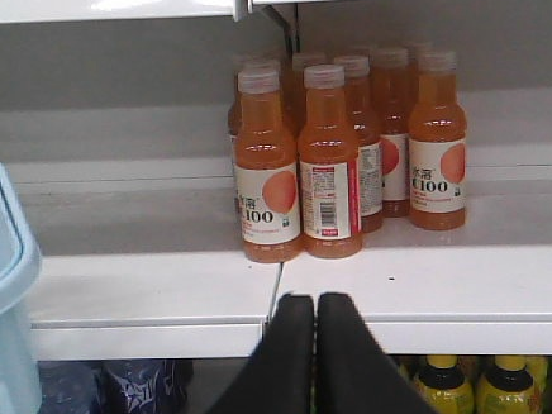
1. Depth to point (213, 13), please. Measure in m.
0.454 m.
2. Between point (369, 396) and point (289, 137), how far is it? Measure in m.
0.554 m.
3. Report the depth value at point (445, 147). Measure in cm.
66.0 cm.
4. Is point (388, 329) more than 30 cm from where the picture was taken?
Yep.
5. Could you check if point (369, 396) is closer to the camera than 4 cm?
Nope.
